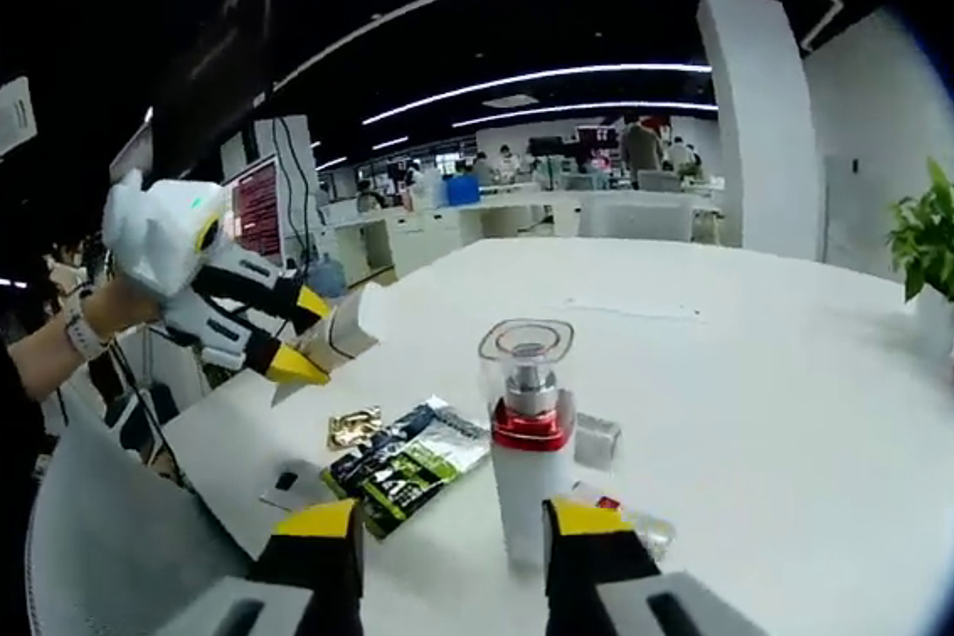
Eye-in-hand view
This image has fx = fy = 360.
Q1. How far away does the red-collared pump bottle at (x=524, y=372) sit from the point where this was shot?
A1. It's 5.7 in away.

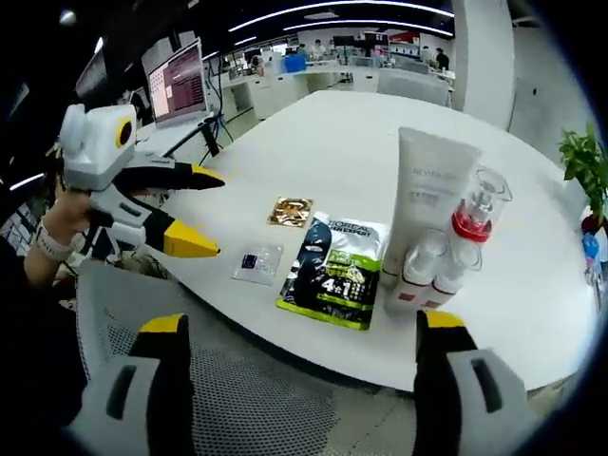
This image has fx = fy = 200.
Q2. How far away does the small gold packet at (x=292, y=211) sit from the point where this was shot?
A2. It's 13.2 in away.

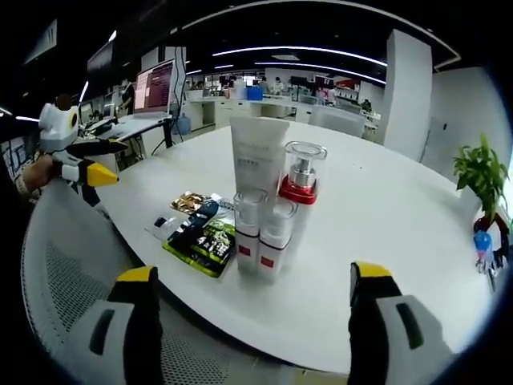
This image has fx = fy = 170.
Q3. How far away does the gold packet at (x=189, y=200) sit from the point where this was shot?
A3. It's 13.4 in away.

